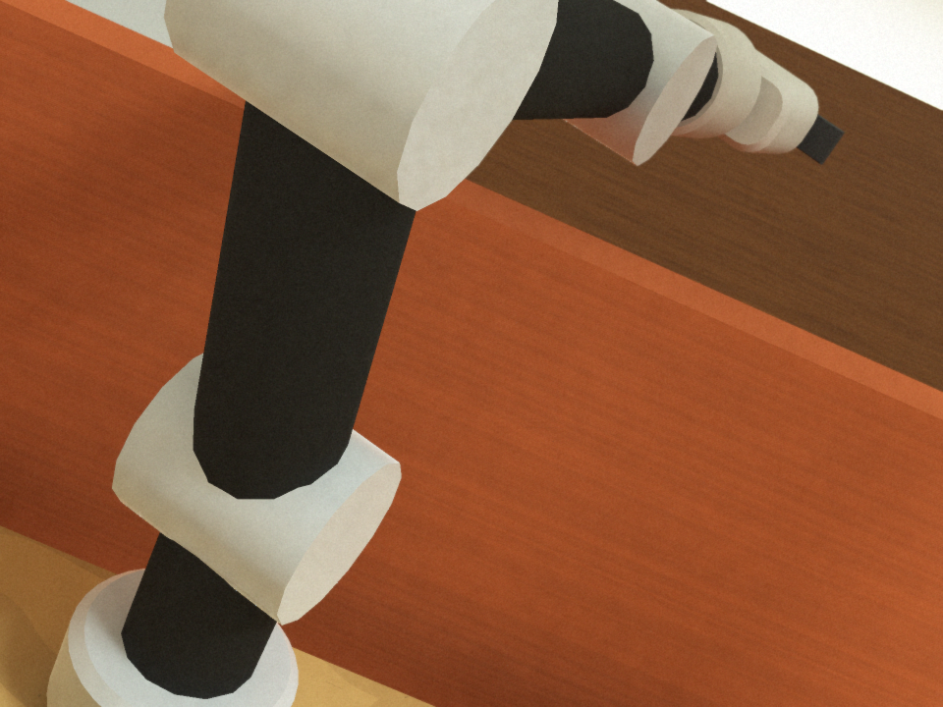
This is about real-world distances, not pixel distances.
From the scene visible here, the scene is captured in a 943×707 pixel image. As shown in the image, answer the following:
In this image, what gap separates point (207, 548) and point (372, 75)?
17.8cm

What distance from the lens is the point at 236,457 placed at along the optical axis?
0.407 metres

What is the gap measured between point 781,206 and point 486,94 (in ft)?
10.398

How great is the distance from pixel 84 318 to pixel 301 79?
0.841 feet

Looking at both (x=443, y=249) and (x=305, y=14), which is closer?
(x=305, y=14)

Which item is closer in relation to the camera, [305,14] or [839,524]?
[305,14]

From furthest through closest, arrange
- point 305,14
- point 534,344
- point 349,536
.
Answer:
point 534,344
point 349,536
point 305,14

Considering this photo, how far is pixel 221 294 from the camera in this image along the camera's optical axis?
376 millimetres

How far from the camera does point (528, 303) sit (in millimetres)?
510

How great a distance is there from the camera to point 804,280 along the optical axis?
3.132m

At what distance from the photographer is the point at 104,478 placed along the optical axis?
1.876 feet

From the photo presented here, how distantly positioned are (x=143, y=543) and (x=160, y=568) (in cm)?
13.9

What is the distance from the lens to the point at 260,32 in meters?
0.306

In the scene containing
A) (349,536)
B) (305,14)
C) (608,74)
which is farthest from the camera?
(608,74)

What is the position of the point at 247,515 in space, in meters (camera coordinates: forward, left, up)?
(0.418, 0.061, -0.044)

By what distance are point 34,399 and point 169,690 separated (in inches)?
5.66

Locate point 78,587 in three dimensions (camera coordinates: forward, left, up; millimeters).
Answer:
(532, 136, -81)

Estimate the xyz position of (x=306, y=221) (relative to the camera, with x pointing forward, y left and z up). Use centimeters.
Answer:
(34.1, 3.7, 2.9)

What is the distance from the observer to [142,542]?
585 millimetres

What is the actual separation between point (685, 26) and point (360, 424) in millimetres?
190

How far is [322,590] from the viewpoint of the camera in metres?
0.454

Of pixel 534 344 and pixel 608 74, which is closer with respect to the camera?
pixel 608 74

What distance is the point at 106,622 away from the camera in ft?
1.565
